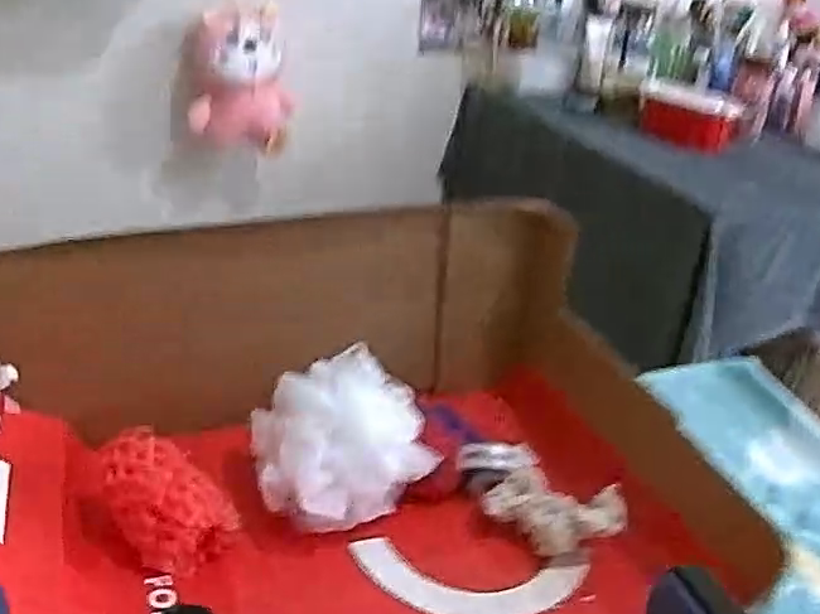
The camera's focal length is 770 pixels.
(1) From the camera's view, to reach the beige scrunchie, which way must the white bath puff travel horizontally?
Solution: Right.
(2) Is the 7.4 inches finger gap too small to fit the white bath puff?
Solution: No.
